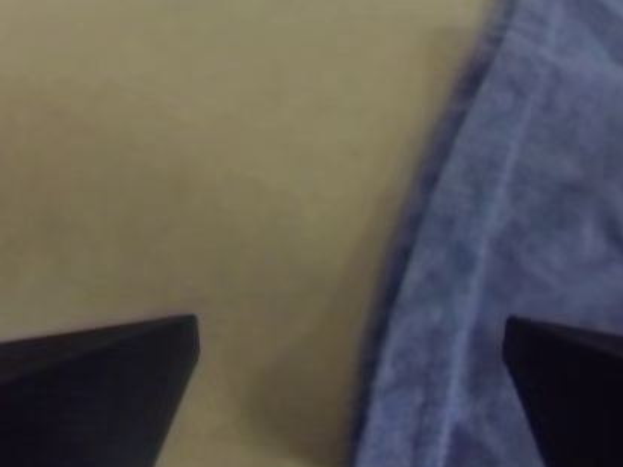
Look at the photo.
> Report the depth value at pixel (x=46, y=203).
roughly 15.7 centimetres
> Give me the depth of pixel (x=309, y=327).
roughly 14.1 centimetres
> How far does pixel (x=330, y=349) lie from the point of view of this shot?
roughly 13.8 centimetres
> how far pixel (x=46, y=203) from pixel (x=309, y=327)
roughly 9.5 centimetres
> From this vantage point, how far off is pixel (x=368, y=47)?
roughly 19.9 centimetres
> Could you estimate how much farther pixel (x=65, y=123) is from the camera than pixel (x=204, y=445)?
roughly 5.1 centimetres
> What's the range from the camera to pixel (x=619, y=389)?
roughly 6.5 centimetres
